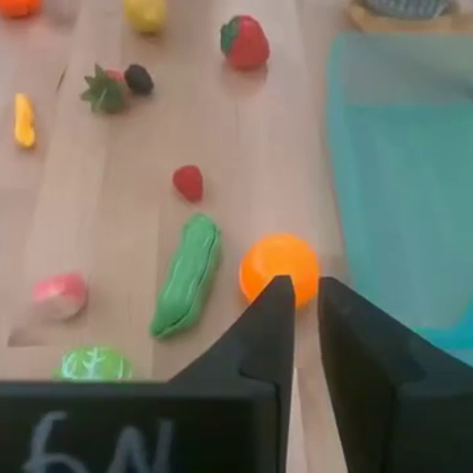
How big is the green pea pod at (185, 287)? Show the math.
Actual size: about 8.5 cm
Edges: (168, 336), (211, 220)
Size in pixels = sqrt((211 - 168)^2 + (336 - 220)^2) = 124 px
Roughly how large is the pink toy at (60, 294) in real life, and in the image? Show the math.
Actual size: about 2.9 cm
Edges: (53, 276), (69, 317)
Size in pixels = sqrt((69 - 53)^2 + (317 - 276)^2) = 44 px
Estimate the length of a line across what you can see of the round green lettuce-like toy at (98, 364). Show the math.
Actual size: about 3.7 cm
Edges: (61, 364), (129, 364)
Size in pixels = 129 - 61 = 68 px
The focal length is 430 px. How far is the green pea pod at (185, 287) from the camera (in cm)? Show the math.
Depth = focal length * actual size / size in pixels = 430 * 8.5 / 124 = 29.5 cm
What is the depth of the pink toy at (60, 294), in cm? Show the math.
Depth = focal length * actual size / size in pixels = 430 * 2.9 / 44 = 28.3 cm
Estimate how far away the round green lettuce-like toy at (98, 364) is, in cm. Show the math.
Depth = focal length * actual size / size in pixels = 430 * 3.7 / 68 = 23.4 cm
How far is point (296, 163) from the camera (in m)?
0.367
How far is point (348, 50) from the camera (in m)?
0.355
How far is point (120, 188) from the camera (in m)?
0.343
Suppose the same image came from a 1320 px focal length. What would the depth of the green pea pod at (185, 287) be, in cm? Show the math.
Depth = focal length * actual size / size in pixels = 1320 * 8.5 / 124 = 90.5 cm
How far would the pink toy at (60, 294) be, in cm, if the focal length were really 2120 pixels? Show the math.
Depth = focal length * actual size / size in pixels = 2120 * 2.9 / 44 = 139.7 cm
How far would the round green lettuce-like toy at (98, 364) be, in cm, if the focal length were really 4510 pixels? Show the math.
Depth = focal length * actual size / size in pixels = 4510 * 3.7 / 68 = 245.4 cm
